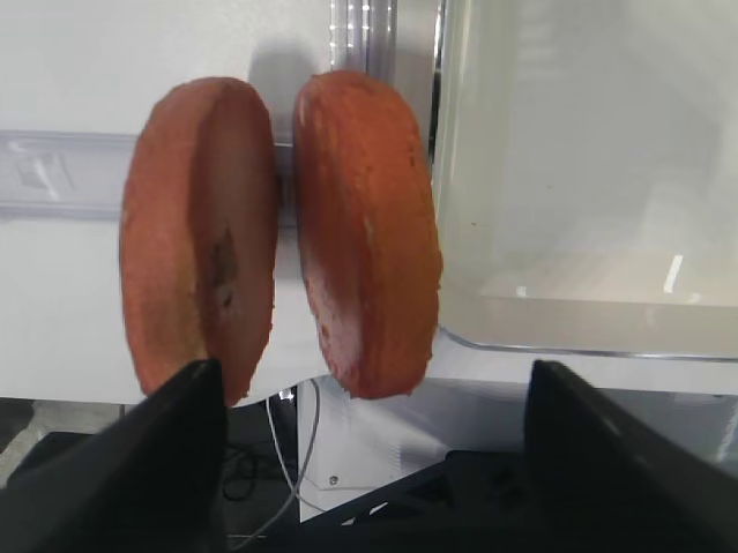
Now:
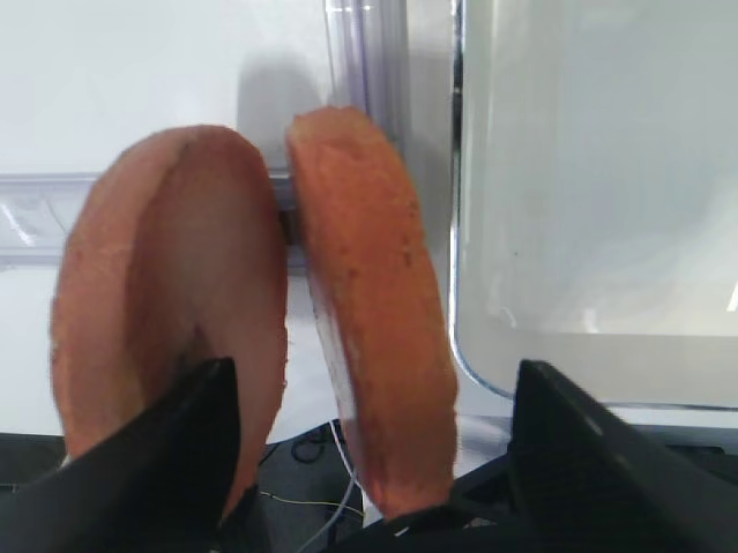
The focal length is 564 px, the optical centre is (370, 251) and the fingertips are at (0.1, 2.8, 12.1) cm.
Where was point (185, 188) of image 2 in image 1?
[225, 119]
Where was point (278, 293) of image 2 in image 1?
[271, 243]
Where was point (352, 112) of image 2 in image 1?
[361, 74]
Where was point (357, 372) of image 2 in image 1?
[370, 244]
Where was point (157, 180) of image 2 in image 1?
[210, 104]
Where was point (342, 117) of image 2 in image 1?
[354, 75]
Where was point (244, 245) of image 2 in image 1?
[255, 185]
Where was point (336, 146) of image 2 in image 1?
[354, 86]
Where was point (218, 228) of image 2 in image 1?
[242, 161]
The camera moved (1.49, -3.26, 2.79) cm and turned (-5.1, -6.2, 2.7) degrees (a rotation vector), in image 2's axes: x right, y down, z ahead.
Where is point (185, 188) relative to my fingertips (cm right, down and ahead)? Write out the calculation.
Same point in image 1: (225, 119)
Lens distortion: small
Corrected for the turn = (225, 119) rotated by (5.1, 6.2, -2.7) degrees = (279, 74)
Disparity in y = 74 - 188 = -114 px
Pixels from centre = 74 - 251 = -177 px
Depth = (focal length · move down - pixels from centre · move ahead) / disparity = (564 · (-3.26) - (-177) · 2.79) / (-114) = (-1838.64 - (-493.83)) / (-114) = -1344.81 / (-114) = 11.8 cm
Right of the camera = (x - centre x) · depth / focal length = (185 - 370) · 11.8 / 564 = -3.9 cm
Down from the camera = (y - centre y) · depth / focal length = (188 - 251) · 11.8 / 564 = -1.3 cm
From the fingertips = (right, down, depth) - fingertips = (-3.9, -1.3, 11.8) - (0.1, 2.8, 12.1) = (-4.0, -4.1, -0.3) cm
Would the fingertips close on that exact spot? no
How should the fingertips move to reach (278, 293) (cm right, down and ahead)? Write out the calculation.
Same point in image 1: (271, 243)
Lens distortion: small
Corrected for the turn = (271, 243) rotated by (5.1, 6.2, -2.7) degrees = (331, 196)
Disparity in y = 196 - 293 = -97 px
Pixels from centre = 196 - 251 = -55 px
Depth = (focal length · move down - pixels from centre · move ahead) / disparity = (564 · (-3.26) - (-55) · 2.79) / (-97) = (-1838.64 - (-153.45)) / (-97) = -1685.19 / (-97) = 17.4 cm
Right of the camera = (x - centre x) · depth / focal length = (278 - 370) · 17.4 / 564 = -2.8 cm
Down from the camera = (y - centre y) · depth / focal length = (293 - 251) · 17.4 / 564 = 1.3 cm
From the fingertips = (right, down, depth) - fingertips = (-2.8, 1.3, 17.4) - (0.1, 2.8, 12.1) = (-2.9, -1.5, 5.3) cm
Would the fingertips close on that exact spot? no
